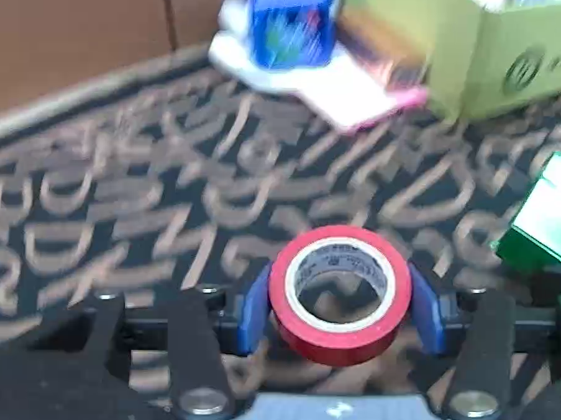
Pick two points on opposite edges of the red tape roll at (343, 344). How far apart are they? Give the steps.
True size ≈ 4.3 cm
Edge pixels: (269, 275), (406, 315)
Apparent size = √((406 − 269)² + (315 − 275)²) = 143 px
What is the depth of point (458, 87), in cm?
28.0
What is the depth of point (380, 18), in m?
0.34
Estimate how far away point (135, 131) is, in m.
0.27
